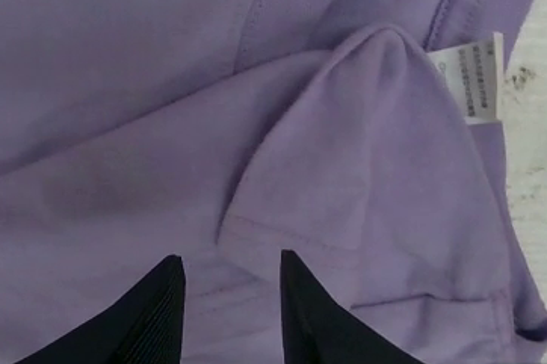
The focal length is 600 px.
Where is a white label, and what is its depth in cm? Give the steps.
Pixel: (470, 67)
Endpoints: (465, 45), (487, 120)
Size in pixels = √((487 - 465)² + (120 - 45)²) = 78 px
Actual size ≈ 2.4 cm
Distance from the camera = focal length × actual size / size in pixels = 600 × 2.4 / 78 = 18.5 cm
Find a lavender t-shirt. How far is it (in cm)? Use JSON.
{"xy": [71, 55], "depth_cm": 17.9}
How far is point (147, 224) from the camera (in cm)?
19.9
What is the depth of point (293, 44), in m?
0.180
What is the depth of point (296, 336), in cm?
9.8
